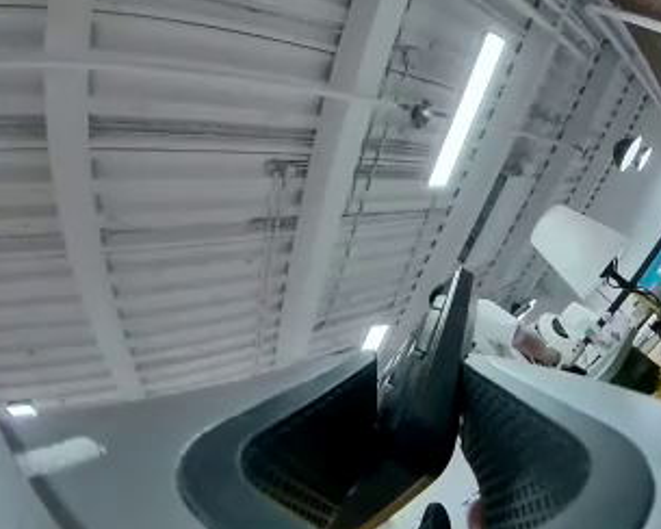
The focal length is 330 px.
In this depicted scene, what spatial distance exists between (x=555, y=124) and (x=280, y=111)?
376.0 cm

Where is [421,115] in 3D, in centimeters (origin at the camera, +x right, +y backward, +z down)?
(55.8, -191.2, -95.9)

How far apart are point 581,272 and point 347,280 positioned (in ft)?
11.030

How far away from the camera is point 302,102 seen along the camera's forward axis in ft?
7.056

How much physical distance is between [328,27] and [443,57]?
107.9cm

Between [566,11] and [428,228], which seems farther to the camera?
[428,228]

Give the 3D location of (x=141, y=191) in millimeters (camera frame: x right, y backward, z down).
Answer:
(-1277, -2139, -437)

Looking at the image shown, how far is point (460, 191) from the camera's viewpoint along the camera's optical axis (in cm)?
361.5

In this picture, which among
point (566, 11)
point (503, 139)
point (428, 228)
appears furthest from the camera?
point (428, 228)

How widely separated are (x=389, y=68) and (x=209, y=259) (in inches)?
82.65

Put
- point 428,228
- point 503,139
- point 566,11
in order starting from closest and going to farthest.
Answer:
point 566,11 → point 503,139 → point 428,228

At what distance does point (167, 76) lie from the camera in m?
1.710

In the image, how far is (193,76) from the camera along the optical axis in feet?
5.795

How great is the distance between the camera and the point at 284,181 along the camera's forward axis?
2.552 metres

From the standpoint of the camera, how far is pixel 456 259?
4.383 meters

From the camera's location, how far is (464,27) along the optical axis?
83.40 inches

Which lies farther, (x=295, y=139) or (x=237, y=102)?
(x=295, y=139)

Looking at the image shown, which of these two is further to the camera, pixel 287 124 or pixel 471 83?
pixel 287 124

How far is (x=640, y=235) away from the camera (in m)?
3.473

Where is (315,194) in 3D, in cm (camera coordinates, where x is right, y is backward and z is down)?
(-12.6, -249.8, -52.9)

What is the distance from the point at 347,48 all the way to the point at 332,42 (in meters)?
0.185

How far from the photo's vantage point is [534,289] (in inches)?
171.05

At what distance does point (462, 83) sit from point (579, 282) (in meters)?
2.720
